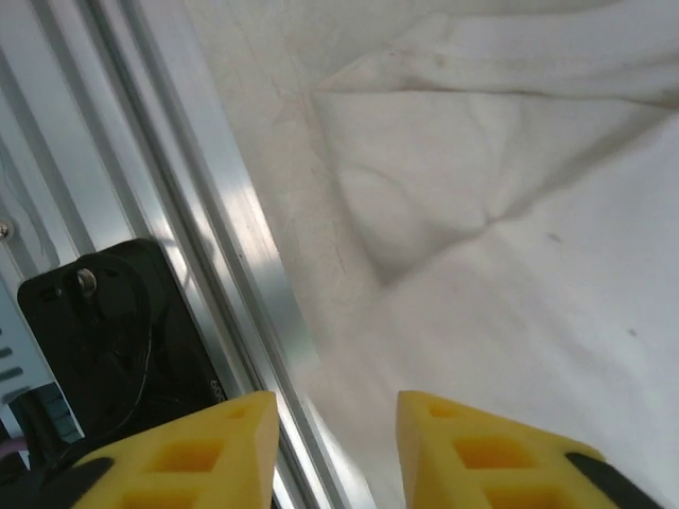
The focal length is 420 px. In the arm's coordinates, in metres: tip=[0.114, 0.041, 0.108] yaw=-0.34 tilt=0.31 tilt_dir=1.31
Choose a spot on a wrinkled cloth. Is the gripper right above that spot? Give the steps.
Wrinkled cloth: at (509, 213)
Going straight down, the gripper lands at: (340, 302)
Offset right in the image: about 0.073 m
Offset up in the image: about 0.040 m
Image right, in the arm's axes = (cos(yaw), sin(yaw)) = (cos(-0.34), sin(-0.34)) = (0.943, -0.333)
Image up, in the arm's axes = (-sin(yaw), cos(yaw)) = (0.333, 0.943)
Move = offset right * image right + offset up * image up = 0.073 * (0.943, -0.333) + 0.040 * (0.333, 0.943) = (0.082, 0.013) m
Goal = tip + move = (0.114, 0.041) + (0.082, 0.013) = (0.196, 0.054) m
Length of the move = sqrt(0.082^2 + 0.013^2) = 0.083 m
Lined up (within 0.02 m)? 0.083 >= 0.02, so no
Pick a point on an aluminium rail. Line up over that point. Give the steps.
Aluminium rail: at (223, 244)
Going straight down, the gripper lands at: (340, 302)
Offset right in the image: about -0.053 m
Offset up in the image: about 0.026 m
Image right, in the arm's axes = (cos(yaw), sin(yaw)) = (cos(-0.34), sin(-0.34)) = (0.943, -0.333)
Image up, in the arm's axes = (-sin(yaw), cos(yaw)) = (0.333, 0.943)
Move = offset right * image right + offset up * image up = -0.053 * (0.943, -0.333) + 0.026 * (0.333, 0.943) = (-0.041, 0.042) m
Goal = tip + move = (0.114, 0.041) + (-0.041, 0.042) = (0.073, 0.083) m
Length of the move = sqrt((-0.041)^2 + 0.042^2) = 0.059 m
Lined up before moving (within 0.02 m)? 0.059 >= 0.02, so no
